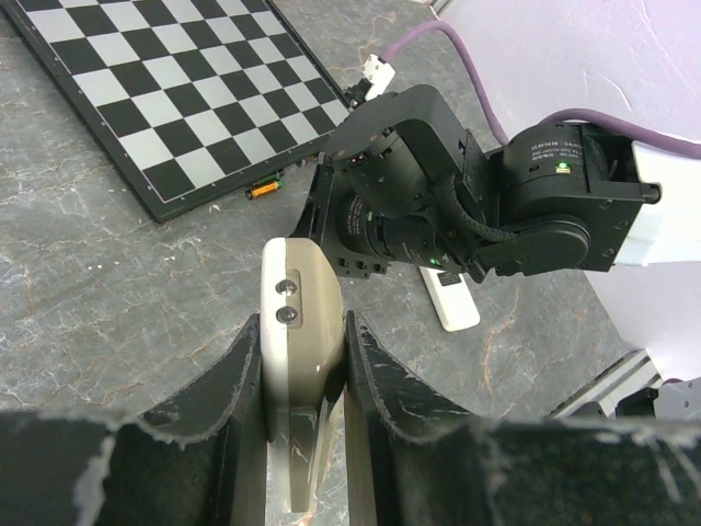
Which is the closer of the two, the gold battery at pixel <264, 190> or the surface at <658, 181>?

The surface at <658, 181>

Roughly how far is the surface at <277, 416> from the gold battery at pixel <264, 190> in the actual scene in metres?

0.405 m

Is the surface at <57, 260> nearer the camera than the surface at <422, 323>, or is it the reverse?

The surface at <57, 260>

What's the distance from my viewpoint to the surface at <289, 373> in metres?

0.107 m

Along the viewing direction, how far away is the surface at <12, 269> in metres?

0.327 m

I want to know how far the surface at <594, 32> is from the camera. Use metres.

0.756 m

